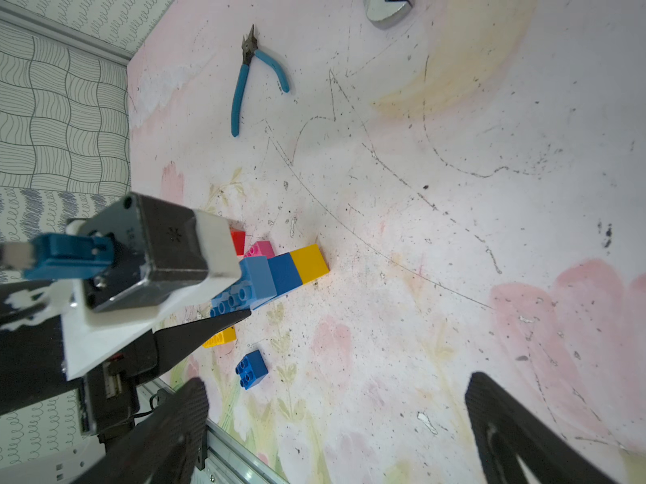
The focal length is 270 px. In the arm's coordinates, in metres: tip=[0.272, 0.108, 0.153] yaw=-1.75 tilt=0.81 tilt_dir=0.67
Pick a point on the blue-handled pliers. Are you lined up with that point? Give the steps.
Blue-handled pliers: pixel (252, 51)
Spot straight below the gripper: (450, 314)
Error right in the image ≈ -0.231 m
Error up in the image ≈ 0.277 m
Image right, in the arm's axes = (cos(yaw), sin(yaw)) = (cos(-1.75), sin(-1.75)) = (-0.178, -0.984)
Image up, in the arm's axes = (-sin(yaw), cos(yaw)) = (0.984, -0.178)
Move = error right × image right + error up × image up = -0.231 × (-0.178, -0.984) + 0.277 × (0.984, -0.178) = (0.314, 0.178) m
New position = tip + move = (0.272, 0.108) + (0.314, 0.178) = (0.586, 0.286) m
Distance to move = √(0.314² + 0.178²) = 0.361 m
Lined up (within 0.02 m)? 0.361 ≥ 0.02, so no
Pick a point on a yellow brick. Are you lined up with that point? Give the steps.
Yellow brick: pixel (309, 259)
Spot straight below the gripper: (450, 314)
Error right in the image ≈ -0.125 m
Error up in the image ≈ 0.035 m
Image right, in the arm's axes = (cos(yaw), sin(yaw)) = (cos(-1.75), sin(-1.75)) = (-0.178, -0.984)
Image up, in the arm's axes = (-sin(yaw), cos(yaw)) = (0.984, -0.178)
Move = error right × image right + error up × image up = -0.125 × (-0.178, -0.984) + 0.035 × (0.984, -0.178) = (0.057, 0.117) m
New position = tip + move = (0.272, 0.108) + (0.057, 0.117) = (0.329, 0.225) m
Distance to move = √(0.057² + 0.117²) = 0.130 m
Lined up (within 0.02 m)? 0.130 ≥ 0.02, so no
